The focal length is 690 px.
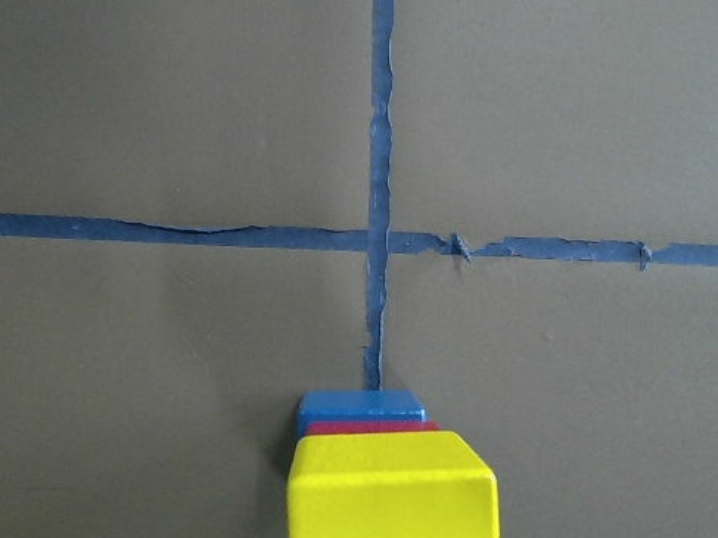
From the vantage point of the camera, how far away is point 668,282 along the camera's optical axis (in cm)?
32.0

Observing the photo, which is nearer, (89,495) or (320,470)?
(320,470)

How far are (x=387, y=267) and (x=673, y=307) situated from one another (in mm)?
136

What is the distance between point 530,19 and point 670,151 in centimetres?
9.1

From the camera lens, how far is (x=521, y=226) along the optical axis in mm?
317

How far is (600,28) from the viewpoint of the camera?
1.053ft

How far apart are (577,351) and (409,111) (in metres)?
0.136

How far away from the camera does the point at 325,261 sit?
312 millimetres

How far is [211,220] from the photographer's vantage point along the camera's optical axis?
0.309m

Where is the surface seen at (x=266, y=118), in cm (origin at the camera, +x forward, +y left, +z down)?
(31.2, 4.2, -6.9)

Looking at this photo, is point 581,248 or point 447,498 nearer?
point 447,498

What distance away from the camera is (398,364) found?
31.2cm

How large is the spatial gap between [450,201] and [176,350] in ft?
0.462

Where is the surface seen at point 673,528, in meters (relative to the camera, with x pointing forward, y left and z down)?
(0.318, -0.145, 0.120)

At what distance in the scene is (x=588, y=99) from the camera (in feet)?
1.050

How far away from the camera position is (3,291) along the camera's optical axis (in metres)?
0.304

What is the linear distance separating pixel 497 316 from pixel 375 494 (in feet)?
0.491

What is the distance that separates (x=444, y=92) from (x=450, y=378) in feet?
0.433

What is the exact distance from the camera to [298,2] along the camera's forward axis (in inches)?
12.35

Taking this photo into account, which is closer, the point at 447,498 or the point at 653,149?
the point at 447,498

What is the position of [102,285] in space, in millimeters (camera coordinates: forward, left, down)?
(306, 113, 7)
